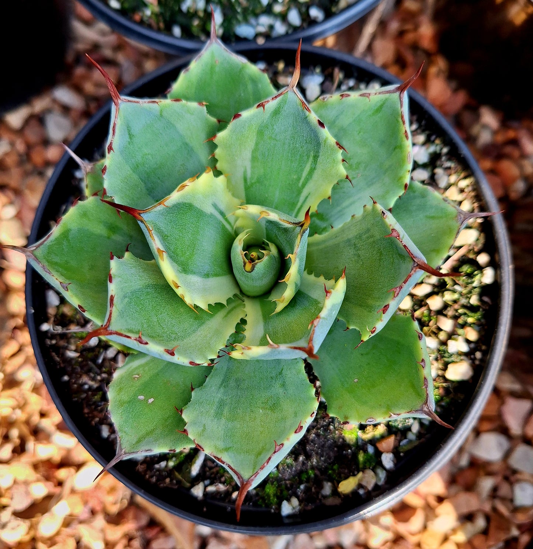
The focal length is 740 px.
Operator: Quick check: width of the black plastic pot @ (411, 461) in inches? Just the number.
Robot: 7
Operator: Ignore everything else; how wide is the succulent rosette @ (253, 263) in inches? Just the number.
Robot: 6
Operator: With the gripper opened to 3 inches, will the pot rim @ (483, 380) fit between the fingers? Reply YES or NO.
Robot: NO.
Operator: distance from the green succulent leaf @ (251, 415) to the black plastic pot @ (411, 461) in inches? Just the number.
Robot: 3
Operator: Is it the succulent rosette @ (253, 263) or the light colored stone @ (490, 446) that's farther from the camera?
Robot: light colored stone
